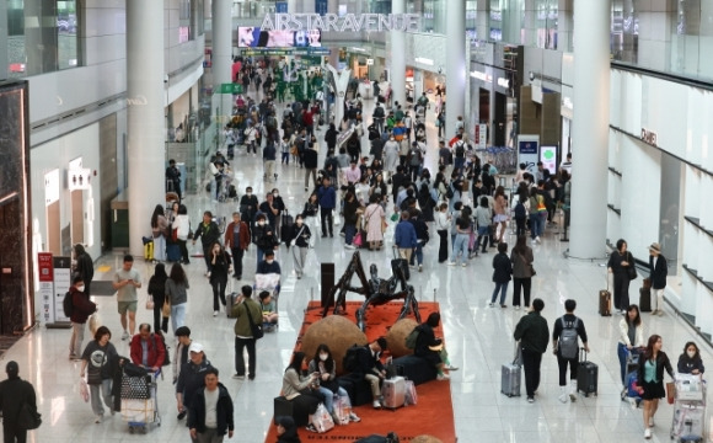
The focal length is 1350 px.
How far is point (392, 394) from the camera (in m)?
16.02
